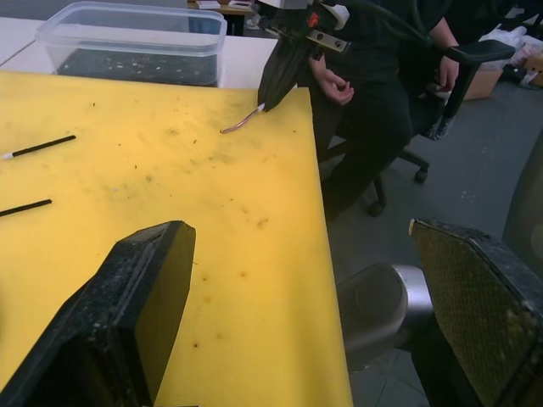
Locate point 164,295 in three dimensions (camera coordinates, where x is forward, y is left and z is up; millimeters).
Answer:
(71, 23, -20)

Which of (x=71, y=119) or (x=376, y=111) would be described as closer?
(x=71, y=119)

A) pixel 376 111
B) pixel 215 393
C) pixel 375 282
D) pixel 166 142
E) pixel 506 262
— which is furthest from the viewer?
pixel 376 111

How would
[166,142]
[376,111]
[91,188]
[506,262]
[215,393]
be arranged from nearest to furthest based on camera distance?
[506,262], [215,393], [91,188], [166,142], [376,111]

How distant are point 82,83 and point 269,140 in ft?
0.742

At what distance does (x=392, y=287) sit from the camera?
1.203 feet

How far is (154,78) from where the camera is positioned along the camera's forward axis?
0.389 meters

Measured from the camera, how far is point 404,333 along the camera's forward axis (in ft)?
1.125

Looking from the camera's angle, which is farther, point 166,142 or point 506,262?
point 166,142

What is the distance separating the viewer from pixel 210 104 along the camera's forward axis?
355mm

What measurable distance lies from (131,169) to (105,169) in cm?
2.0

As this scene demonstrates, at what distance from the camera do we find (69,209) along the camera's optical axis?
23.5 centimetres

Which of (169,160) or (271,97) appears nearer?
(169,160)

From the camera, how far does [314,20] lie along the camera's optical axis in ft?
1.006

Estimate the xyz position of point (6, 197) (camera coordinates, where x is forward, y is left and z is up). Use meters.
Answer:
(0.237, 0.192, 0.004)

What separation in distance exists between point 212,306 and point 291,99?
0.844 ft

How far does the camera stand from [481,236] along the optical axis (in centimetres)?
7.8

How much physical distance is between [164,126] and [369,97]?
801mm

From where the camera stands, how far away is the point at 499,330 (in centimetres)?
6.3

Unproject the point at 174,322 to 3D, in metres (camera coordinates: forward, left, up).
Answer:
(0.079, 0.023, -0.028)

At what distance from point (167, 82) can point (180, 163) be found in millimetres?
162

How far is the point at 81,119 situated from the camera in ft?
1.039

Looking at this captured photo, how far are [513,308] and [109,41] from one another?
417 millimetres
